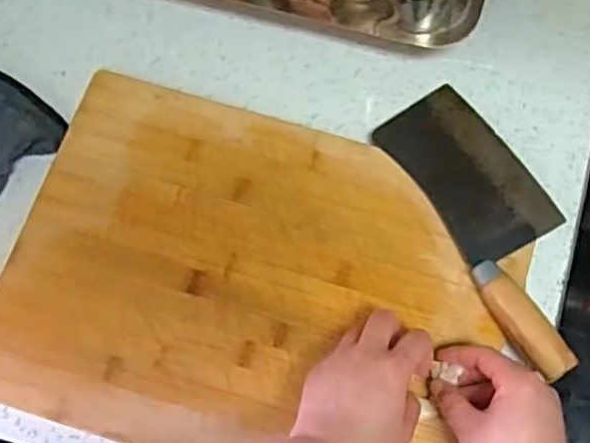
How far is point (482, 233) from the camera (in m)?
0.538
